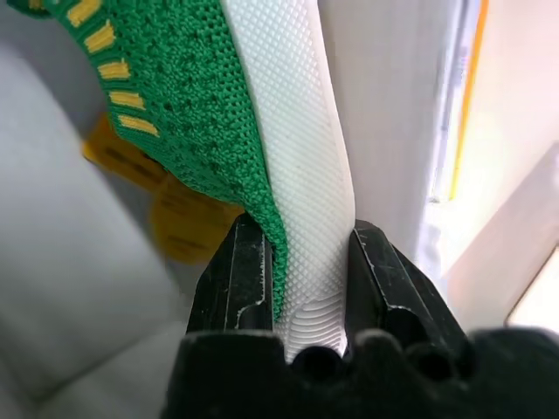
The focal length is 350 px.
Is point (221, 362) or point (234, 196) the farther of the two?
point (234, 196)

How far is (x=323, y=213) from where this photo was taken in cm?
7.8

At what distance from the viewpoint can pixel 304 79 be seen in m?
0.072

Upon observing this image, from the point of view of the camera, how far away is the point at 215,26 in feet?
0.218

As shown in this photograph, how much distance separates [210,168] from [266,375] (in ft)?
0.142

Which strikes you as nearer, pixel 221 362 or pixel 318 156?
pixel 221 362

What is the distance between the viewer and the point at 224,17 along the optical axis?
0.219ft

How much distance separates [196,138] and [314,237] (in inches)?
1.33

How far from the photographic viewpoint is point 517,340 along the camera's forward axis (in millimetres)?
57

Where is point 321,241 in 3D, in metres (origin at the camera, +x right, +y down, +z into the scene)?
(0.011, 0.007, 0.079)

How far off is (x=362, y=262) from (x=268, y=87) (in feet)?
0.135

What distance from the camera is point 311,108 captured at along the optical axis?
2.90 inches

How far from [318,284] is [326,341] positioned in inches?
0.68

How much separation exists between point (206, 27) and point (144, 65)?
0.015 m

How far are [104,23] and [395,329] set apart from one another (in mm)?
83

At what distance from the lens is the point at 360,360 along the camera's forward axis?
0.057 metres

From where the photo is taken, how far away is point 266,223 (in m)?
0.076

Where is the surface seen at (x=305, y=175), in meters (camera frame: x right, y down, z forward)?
(0.007, -0.007, 0.075)

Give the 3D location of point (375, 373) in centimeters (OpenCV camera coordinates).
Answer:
(1.6, 2.6, 5.4)

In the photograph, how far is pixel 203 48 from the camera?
2.64 inches
